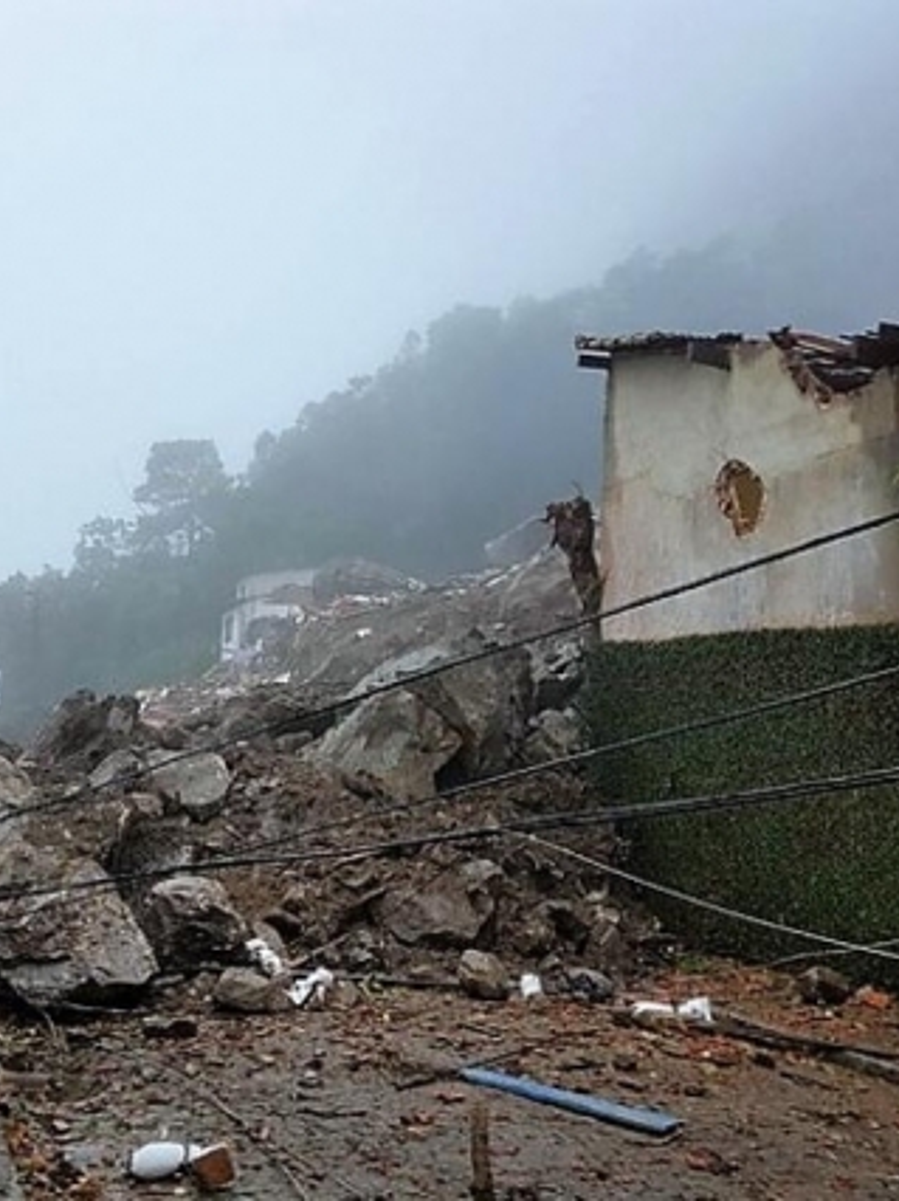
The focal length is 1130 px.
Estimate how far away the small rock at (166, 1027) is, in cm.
719.1
